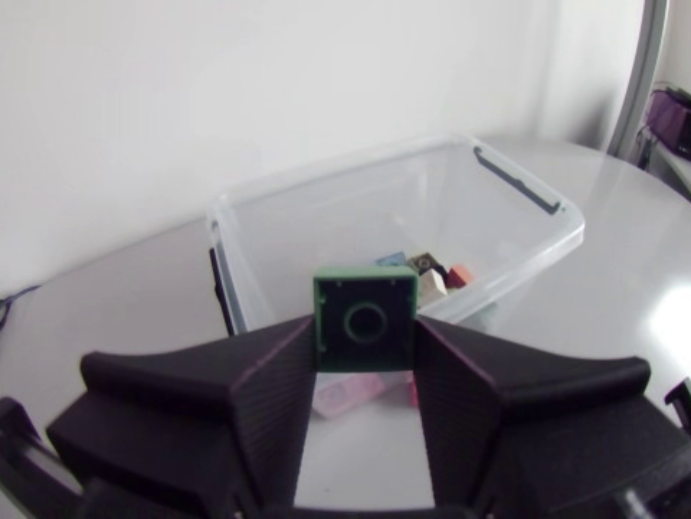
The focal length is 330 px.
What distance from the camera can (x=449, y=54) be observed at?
1.731 feet

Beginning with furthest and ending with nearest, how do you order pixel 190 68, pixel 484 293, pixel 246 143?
pixel 246 143 > pixel 190 68 > pixel 484 293

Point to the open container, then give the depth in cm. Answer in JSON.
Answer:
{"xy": [523, 195], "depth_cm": 28.2}

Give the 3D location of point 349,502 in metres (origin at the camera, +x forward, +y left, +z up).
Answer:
(0.238, 0.001, -0.222)

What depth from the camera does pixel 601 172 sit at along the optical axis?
60.1 cm

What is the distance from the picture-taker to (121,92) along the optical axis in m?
0.341

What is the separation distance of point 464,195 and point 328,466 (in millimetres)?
324

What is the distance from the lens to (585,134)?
0.942m

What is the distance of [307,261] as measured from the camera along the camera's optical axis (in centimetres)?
34.3

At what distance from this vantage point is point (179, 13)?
0.307 m

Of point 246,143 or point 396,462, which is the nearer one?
point 396,462

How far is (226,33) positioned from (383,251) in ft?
1.236

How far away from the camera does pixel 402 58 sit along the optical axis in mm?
500

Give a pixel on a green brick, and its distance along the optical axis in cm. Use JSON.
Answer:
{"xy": [366, 313], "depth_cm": 10.3}

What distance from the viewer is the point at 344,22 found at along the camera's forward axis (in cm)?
41.6

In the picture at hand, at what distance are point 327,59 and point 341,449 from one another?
53.1 centimetres

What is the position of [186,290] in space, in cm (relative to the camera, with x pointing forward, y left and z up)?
(42.2, 22.5, -4.7)

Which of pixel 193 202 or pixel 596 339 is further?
pixel 193 202

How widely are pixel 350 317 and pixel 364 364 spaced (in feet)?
0.055
